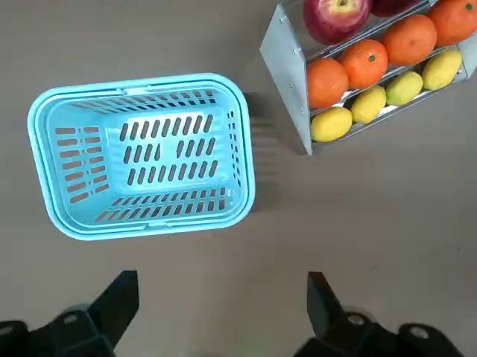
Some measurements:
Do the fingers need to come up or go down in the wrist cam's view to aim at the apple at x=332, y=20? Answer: up
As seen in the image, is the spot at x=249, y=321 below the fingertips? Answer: yes
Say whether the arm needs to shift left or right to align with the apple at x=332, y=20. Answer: right
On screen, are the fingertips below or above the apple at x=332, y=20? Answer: below
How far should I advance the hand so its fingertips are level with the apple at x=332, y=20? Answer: approximately 0.211 m
